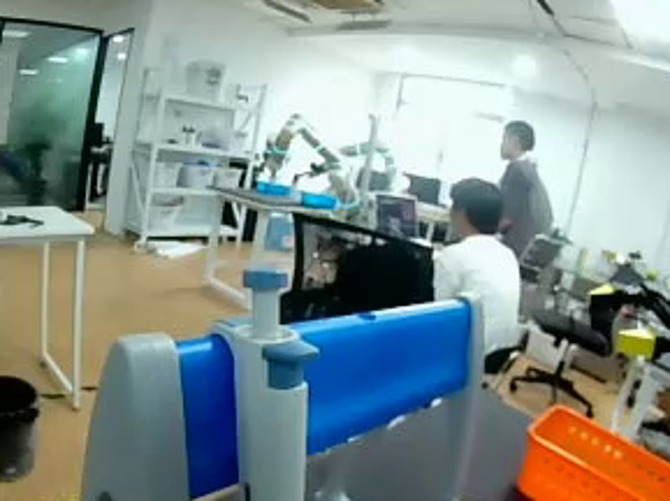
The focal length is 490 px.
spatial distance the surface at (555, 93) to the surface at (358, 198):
3.33 m
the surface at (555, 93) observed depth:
4.91 m
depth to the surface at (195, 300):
3.24 m
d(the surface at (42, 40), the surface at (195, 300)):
3.79 m
